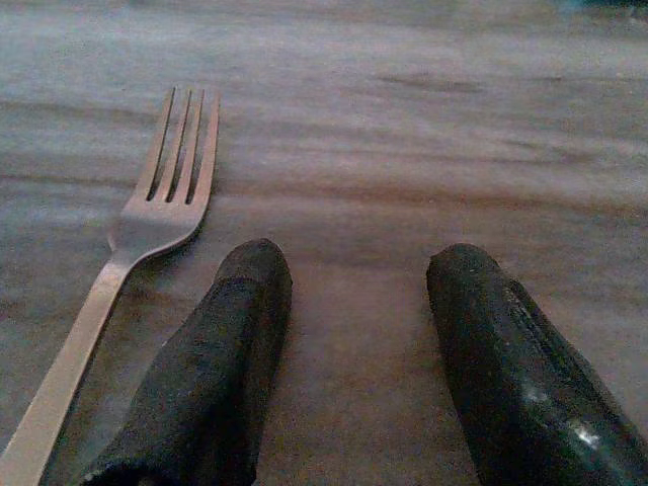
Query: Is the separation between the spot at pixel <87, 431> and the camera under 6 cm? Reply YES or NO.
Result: NO
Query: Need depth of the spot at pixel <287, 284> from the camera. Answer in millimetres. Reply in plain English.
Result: Along the camera's viewing axis, the spot at pixel <287, 284> is 101 mm out.
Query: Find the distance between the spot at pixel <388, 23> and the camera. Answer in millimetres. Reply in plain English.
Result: Along the camera's viewing axis, the spot at pixel <388, 23> is 216 mm out.
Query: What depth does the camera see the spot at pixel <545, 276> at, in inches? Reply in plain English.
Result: The camera sees the spot at pixel <545, 276> at a depth of 4 in.
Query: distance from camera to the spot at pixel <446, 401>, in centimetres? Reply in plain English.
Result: The camera is separated from the spot at pixel <446, 401> by 9 cm.
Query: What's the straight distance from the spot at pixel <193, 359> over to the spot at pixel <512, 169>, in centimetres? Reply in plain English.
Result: The distance separating the spot at pixel <193, 359> and the spot at pixel <512, 169> is roughly 12 cm.
